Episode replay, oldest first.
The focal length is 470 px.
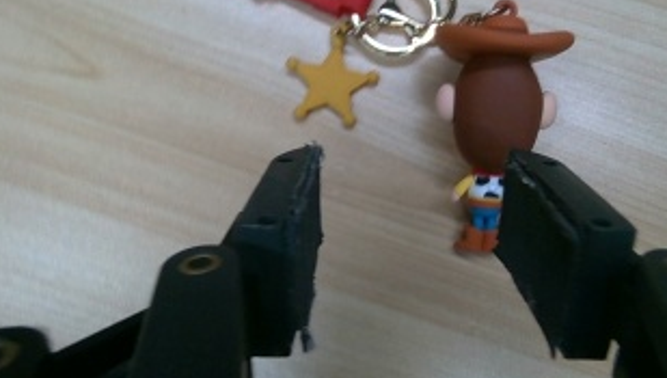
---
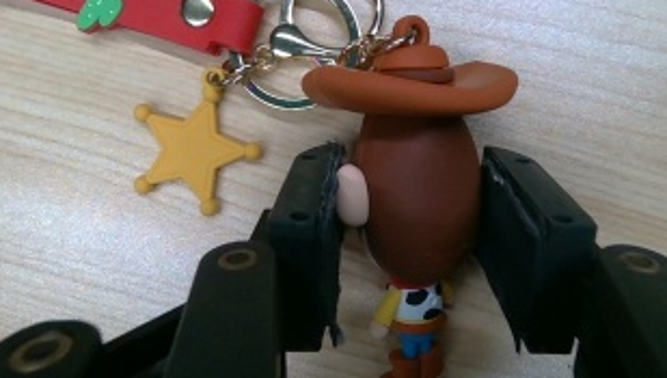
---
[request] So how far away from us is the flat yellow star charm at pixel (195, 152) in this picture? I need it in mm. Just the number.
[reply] 113
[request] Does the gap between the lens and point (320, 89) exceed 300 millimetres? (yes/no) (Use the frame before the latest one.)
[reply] No
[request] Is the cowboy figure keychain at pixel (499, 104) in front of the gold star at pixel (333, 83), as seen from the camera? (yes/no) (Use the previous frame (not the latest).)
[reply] Yes
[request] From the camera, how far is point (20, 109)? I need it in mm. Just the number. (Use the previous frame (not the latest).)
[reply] 159
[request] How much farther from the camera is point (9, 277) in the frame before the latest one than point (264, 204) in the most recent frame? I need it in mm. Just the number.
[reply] 42
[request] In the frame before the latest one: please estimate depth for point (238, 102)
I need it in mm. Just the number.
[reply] 156
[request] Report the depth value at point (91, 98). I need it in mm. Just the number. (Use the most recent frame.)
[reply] 116
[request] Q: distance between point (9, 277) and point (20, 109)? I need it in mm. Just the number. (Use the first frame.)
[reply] 54
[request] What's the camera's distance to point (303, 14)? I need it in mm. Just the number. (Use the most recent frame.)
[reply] 111
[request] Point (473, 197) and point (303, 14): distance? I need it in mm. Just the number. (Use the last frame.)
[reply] 61
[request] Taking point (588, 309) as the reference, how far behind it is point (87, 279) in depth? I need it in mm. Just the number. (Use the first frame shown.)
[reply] 82
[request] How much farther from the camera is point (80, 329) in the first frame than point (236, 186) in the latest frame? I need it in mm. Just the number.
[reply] 39
